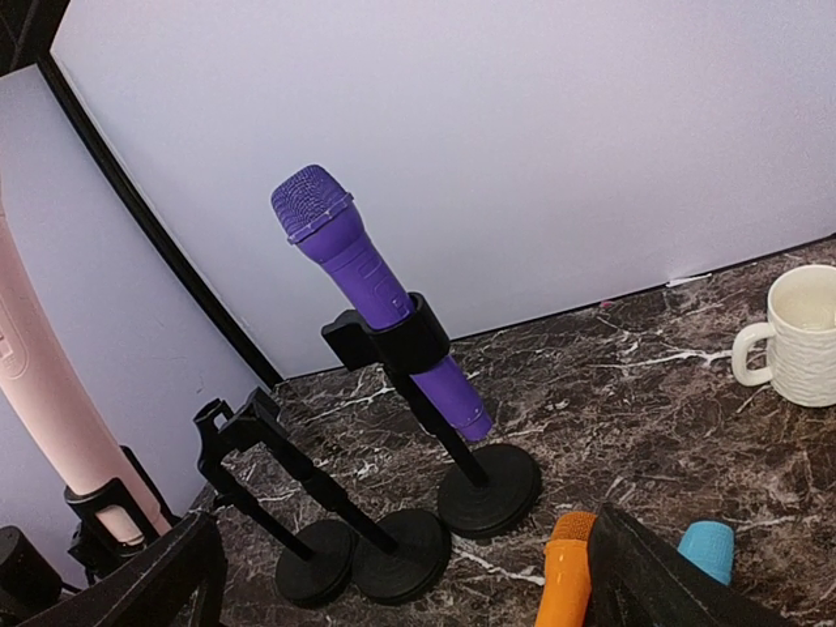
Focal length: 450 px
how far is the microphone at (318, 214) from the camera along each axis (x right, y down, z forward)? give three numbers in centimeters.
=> (-5.1, -5.8, 25.2)
